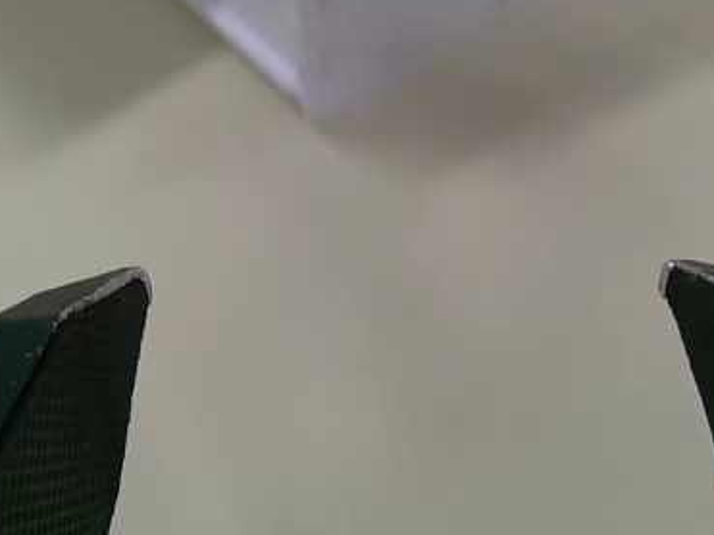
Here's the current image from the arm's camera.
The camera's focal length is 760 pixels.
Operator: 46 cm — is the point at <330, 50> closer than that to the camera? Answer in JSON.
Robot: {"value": true}
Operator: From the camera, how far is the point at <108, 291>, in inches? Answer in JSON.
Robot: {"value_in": 3.5}
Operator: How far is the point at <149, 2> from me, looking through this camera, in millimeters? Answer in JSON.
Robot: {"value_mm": 297}
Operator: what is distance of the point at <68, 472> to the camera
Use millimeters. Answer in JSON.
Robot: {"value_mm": 73}
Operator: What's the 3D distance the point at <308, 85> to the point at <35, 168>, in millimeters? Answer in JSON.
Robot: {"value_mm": 98}
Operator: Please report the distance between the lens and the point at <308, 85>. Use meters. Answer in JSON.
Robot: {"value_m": 0.247}
